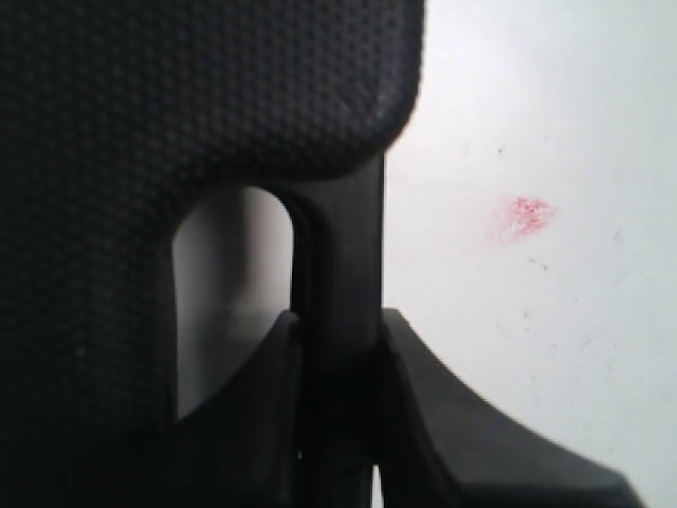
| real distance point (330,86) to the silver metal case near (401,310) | Silver metal case not found. |
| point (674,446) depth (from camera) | 0.200 m. |
